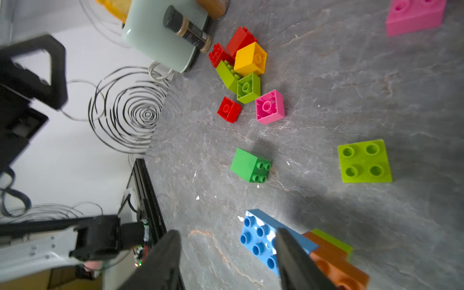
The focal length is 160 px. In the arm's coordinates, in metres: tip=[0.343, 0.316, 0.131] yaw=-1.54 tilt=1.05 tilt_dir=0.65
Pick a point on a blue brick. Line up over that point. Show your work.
Blue brick: at (258, 238)
Where the gripper would land: (306, 221)
Gap right in the image ≈ -0.024 m
Gap up in the image ≈ -0.011 m
Image right, in the arm's axes = (cos(yaw), sin(yaw)) = (cos(-1.54), sin(-1.54)) = (0.031, -1.000)
Image up, in the arm's axes = (-sin(yaw), cos(yaw)) = (1.000, 0.031)
Move = gap right × image right + gap up × image up = -0.024 × (0.031, -1.000) + (-0.011) × (1.000, 0.031) = (-0.012, 0.024) m
Goal = tip + move = (0.343, 0.316) + (-0.012, 0.024) = (0.331, 0.340) m
Length of the move = √((-0.012)² + 0.024²) = 0.027 m
Already lined up (within 0.02 m)? 0.027 ≥ 0.02, so no
